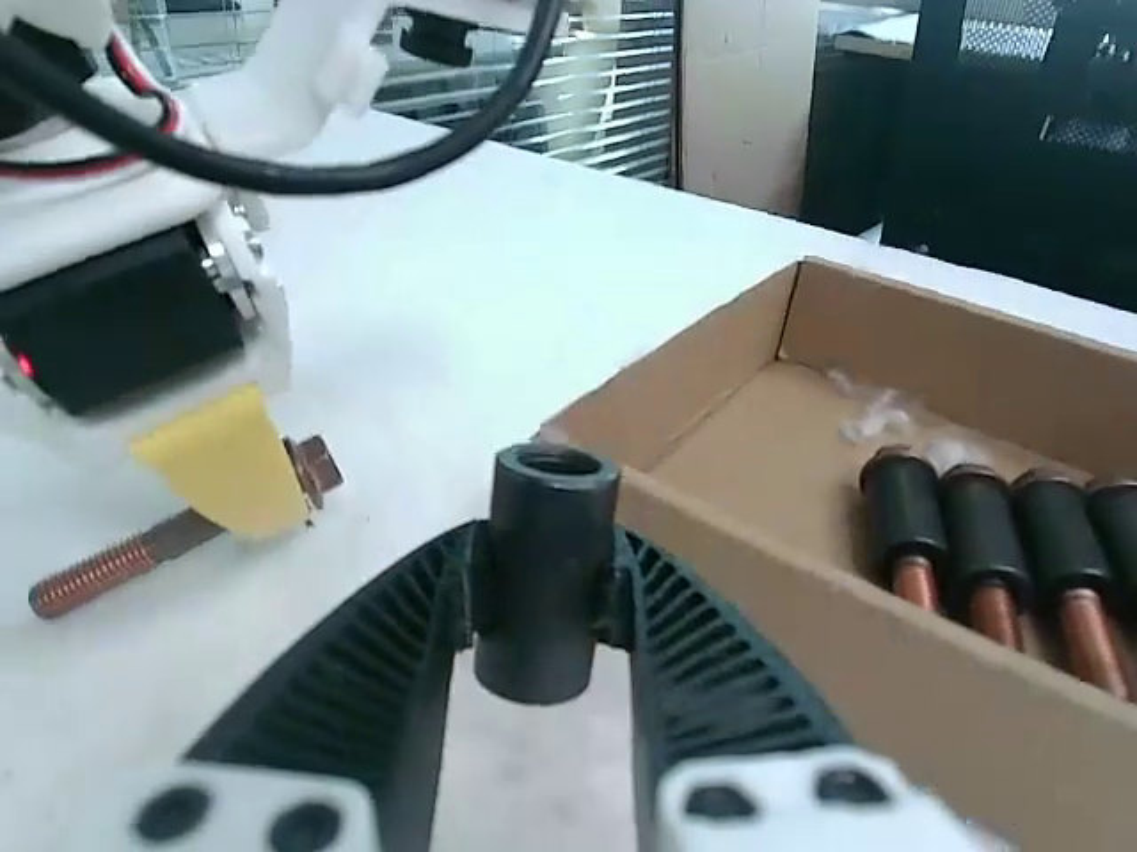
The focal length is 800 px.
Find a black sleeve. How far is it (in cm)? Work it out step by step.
Location: (542, 622)
Endpoints: (548, 442), (548, 705)
Size in pixels = 705 - 442 = 263 px
Real size ≈ 4.0 cm
Depth = focal length · real size / size in pixels = 800 · 4.0 / 263 = 12.2 cm
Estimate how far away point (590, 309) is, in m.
0.366
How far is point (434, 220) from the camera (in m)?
0.463
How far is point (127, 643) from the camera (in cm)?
18.5
